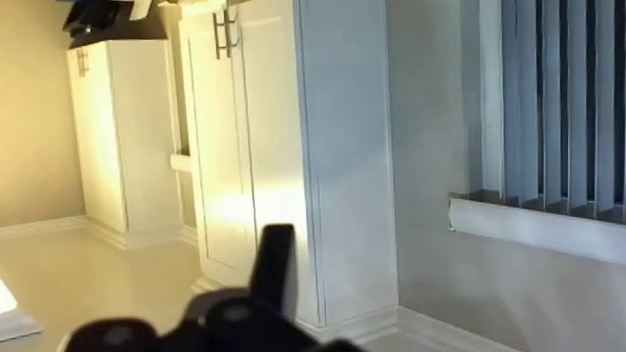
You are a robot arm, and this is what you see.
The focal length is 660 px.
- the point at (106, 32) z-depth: 4.0 metres
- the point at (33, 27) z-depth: 4.2 metres
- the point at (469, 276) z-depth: 1.9 metres
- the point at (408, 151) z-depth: 2.1 metres
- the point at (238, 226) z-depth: 2.5 metres
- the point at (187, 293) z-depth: 2.8 metres
